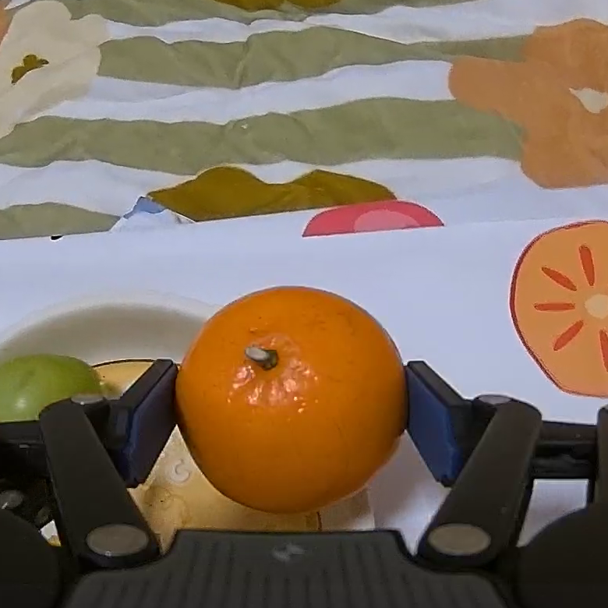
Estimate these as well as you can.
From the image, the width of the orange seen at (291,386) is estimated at 5.0 centimeters.
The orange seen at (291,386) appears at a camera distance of 11.5 centimeters.
